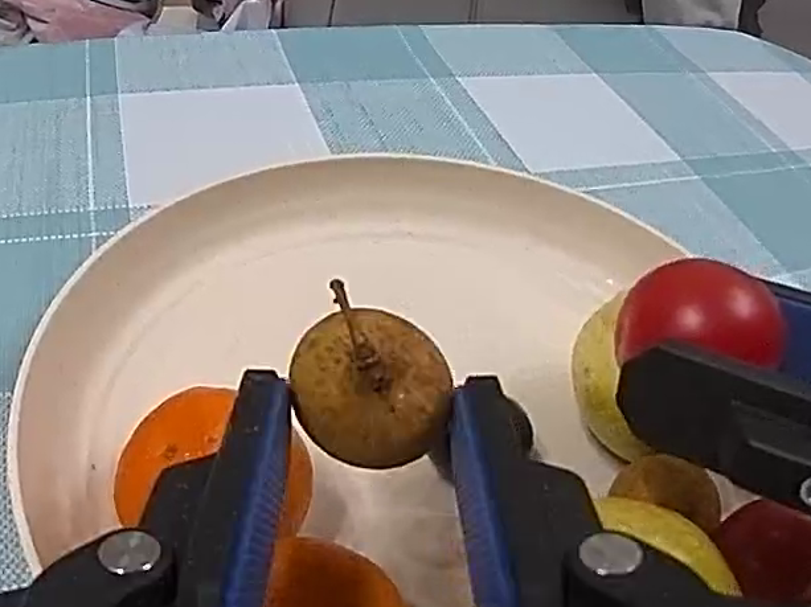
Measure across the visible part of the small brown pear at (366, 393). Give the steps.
Actual size ≈ 2.7 cm
Edges: (330, 457), (408, 322)
Size in the image = √((408 - 330)² + (457 - 322)²) = 156 px
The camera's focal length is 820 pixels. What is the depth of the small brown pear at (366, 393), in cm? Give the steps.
Distance = focal length · actual size / size in the image = 820 · 2.7 / 156 = 14.2 cm
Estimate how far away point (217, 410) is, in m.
0.19
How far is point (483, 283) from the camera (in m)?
0.30
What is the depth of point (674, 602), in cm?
6.8
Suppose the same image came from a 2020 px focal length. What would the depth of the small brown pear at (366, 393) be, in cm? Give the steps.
Distance = focal length · actual size / size in the image = 2020 · 2.7 / 156 = 35.0 cm
